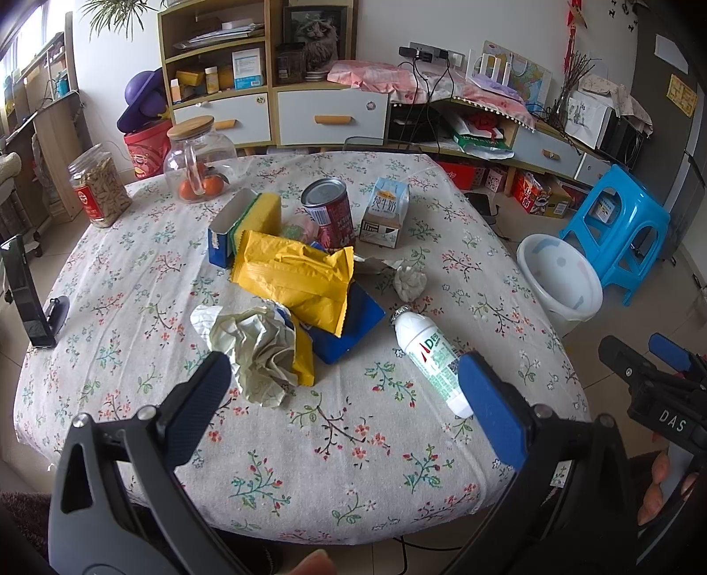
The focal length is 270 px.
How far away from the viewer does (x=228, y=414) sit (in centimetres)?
19.4

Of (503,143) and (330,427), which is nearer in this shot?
(330,427)

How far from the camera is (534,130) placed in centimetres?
78.4

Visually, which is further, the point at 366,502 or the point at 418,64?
the point at 418,64

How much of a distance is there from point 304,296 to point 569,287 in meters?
0.513

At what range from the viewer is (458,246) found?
348 mm

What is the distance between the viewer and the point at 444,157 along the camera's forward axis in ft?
3.310

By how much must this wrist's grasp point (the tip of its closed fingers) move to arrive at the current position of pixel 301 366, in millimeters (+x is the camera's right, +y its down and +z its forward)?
(-35, 38, 85)

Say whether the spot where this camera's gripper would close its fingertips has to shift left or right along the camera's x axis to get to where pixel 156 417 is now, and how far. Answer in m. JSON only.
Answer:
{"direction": "left", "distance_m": 0.056}

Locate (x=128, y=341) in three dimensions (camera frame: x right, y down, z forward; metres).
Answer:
(-0.237, 0.069, 0.225)

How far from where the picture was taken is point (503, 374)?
0.224 m

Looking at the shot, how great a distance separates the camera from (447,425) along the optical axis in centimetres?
19.4

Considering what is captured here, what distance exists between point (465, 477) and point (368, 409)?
0.105m

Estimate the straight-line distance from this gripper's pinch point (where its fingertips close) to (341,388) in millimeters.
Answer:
107

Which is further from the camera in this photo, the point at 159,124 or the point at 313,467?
the point at 159,124

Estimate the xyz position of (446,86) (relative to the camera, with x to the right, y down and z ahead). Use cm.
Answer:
(36.6, -68.0, 73.5)

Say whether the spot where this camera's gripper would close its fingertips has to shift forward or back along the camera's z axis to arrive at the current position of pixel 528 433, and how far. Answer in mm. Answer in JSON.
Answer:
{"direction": "back", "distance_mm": 76}

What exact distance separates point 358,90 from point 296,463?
0.928m

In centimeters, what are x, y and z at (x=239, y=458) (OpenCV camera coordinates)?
(-8.2, 14.2, 16.9)

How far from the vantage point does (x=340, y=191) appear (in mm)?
271

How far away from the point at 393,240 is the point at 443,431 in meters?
0.224

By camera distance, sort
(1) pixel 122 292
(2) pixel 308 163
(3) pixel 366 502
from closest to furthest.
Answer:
(3) pixel 366 502
(1) pixel 122 292
(2) pixel 308 163

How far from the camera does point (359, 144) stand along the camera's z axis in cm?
86.7

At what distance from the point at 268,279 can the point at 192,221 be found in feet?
0.736

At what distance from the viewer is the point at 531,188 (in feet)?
3.166

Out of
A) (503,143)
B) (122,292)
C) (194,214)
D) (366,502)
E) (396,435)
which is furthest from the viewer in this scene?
(503,143)

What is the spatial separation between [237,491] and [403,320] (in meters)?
0.203
